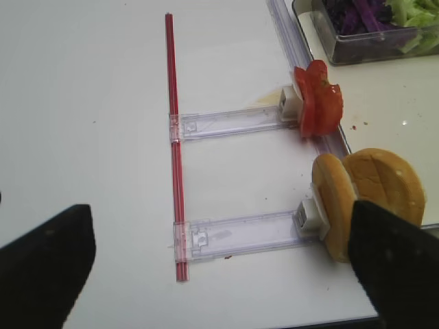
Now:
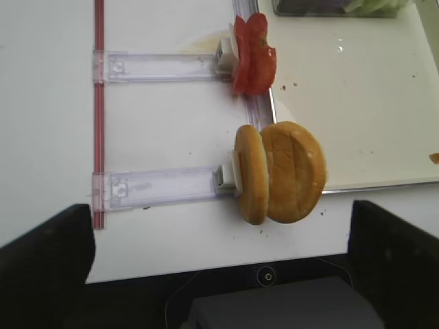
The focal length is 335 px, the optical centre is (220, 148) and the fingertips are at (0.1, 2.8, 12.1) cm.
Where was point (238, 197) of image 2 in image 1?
[325, 237]
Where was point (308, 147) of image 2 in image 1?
[395, 165]
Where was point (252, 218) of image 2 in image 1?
[347, 247]
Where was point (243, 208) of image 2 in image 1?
[332, 246]
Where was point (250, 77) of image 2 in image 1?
[317, 119]
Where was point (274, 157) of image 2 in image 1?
[359, 188]
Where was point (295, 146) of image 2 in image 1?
[380, 168]
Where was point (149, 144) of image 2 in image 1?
[224, 192]
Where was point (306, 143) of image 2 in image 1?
[392, 162]
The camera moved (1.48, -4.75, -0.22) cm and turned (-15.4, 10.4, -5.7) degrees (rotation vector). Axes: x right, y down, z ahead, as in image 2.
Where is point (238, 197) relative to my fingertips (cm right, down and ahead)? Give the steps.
In image 1: (325, 237)
Lens distortion: small
With the camera's turn undone = (325, 237) rotated by (15.4, -10.4, 5.7) degrees = (254, 150)
Disparity in y = 150 - 197 = -47 px
Pixels from centre = 150 - 148 = 2 px
Depth = (focal length * move down - pixels from centre * move ahead) / disparity = (335 * (-4.75) - 2 * (-0.22)) / (-47) = (-1591.25 - (-0.44)) / (-47) = -1590.81 / (-47) = 33.8 cm
Right of the camera = (x - centre x) * depth / focal length = (238 - 220) * 33.8 / 335 = 1.8 cm
Down from the camera = (y - centre y) * depth / focal length = (197 - 148) * 33.8 / 335 = 4.9 cm
Offset = (right, down, depth) - fingertips = (1.8, 4.9, 33.8) - (0.1, 2.8, 12.1) = (1.7, 2.1, 21.7) cm
Would the fingertips close on that exact spot? no
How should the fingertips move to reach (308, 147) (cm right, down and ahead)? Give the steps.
In image 1: (395, 165)
Lens distortion: small
With the camera's turn undone = (395, 165) rotated by (15.4, -10.4, 5.7) degrees = (327, 89)
Disparity in y = 89 - 147 = -58 px
Pixels from centre = 89 - 148 = -59 px
Depth = (focal length * move down - pixels from centre * move ahead) / disparity = (335 * (-4.75) - (-59) * (-0.22)) / (-58) = (-1591.25 - 12.98) / (-58) = -1604.23 / (-58) = 27.7 cm
Right of the camera = (x - centre x) * depth / focal length = (308 - 220) * 27.7 / 335 = 7.3 cm
Down from the camera = (y - centre y) * depth / focal length = (147 - 148) * 27.7 / 335 = -0.1 cm
Offset = (right, down, depth) - fingertips = (7.3, -0.1, 27.7) - (0.1, 2.8, 12.1) = (7.2, -2.9, 15.6) cm
Would the fingertips close on that exact spot? no
